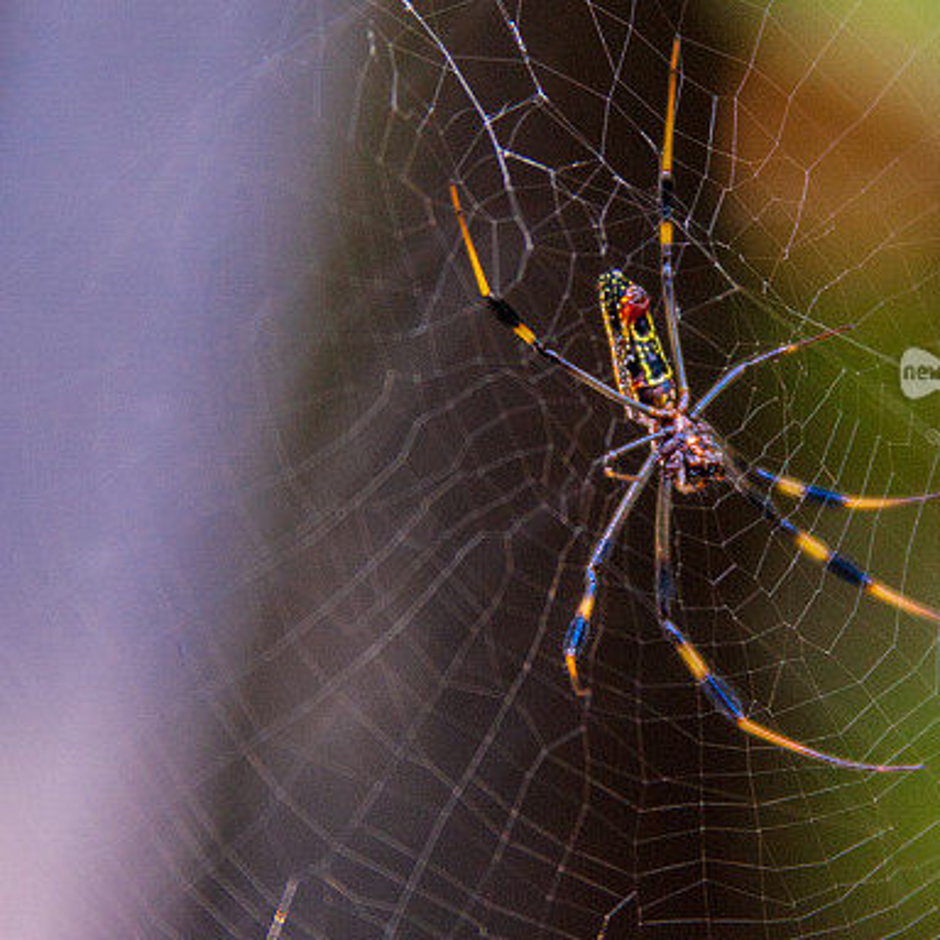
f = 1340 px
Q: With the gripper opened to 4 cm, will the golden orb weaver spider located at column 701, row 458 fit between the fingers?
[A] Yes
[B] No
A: B
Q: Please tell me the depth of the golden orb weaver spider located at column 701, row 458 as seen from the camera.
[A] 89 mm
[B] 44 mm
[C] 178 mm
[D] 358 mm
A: C
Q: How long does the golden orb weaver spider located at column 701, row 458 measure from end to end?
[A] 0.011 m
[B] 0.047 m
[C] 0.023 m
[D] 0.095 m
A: D
